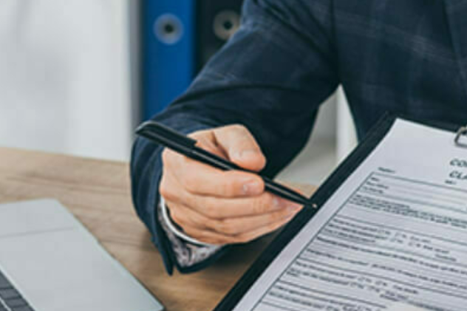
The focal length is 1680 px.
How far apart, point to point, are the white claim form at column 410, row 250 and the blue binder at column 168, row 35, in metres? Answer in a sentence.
The segment joining the white claim form at column 410, row 250 and the blue binder at column 168, row 35 has a length of 1.166m.
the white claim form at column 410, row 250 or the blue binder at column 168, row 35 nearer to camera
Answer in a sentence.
Comparing how far the white claim form at column 410, row 250 and the blue binder at column 168, row 35 are from the camera, the nearer is the white claim form.
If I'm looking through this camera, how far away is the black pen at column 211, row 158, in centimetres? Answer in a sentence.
The black pen at column 211, row 158 sits 122.2cm from the camera.
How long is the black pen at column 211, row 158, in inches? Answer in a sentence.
The length of the black pen at column 211, row 158 is about 5.5in.
